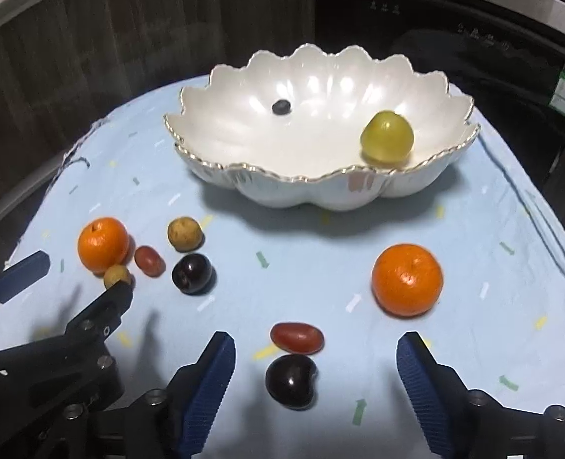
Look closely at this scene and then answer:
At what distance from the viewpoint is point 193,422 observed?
0.07 metres

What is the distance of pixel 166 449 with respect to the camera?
5.6 cm

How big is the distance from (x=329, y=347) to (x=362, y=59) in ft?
1.12

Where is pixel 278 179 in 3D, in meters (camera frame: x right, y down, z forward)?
(-0.003, -0.029, 0.179)

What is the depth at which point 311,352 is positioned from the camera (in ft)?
0.53

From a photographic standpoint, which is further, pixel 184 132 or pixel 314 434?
pixel 184 132

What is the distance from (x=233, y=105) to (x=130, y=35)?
13.49 inches

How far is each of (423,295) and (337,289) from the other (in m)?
0.06

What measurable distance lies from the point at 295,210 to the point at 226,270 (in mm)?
75

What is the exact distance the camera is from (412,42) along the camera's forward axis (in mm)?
457

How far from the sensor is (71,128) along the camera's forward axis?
47.5 cm

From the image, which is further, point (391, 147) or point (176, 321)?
point (391, 147)

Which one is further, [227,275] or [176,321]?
[227,275]

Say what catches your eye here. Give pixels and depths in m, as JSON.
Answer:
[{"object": "green fruit", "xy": [386, 136], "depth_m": 0.238}, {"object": "blueberry", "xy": [280, 106], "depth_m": 0.340}, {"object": "scalloped white bowl", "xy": [262, 180], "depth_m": 0.181}, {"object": "blue-clothed desk", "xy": [485, 359], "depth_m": 0.145}, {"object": "dark plum", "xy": [292, 381], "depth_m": 0.139}]

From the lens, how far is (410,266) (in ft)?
0.54

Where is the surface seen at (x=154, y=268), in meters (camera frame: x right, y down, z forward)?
(-0.095, 0.027, 0.211)

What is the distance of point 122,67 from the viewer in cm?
47.3

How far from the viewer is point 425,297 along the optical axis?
158mm
